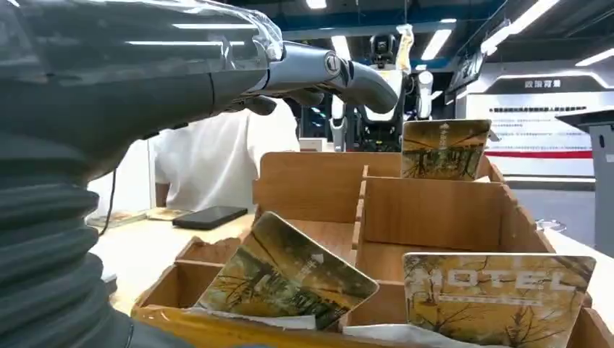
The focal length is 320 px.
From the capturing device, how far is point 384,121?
6.534ft

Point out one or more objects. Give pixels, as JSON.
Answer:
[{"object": "grey ribbed cover", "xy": [44, 240]}]
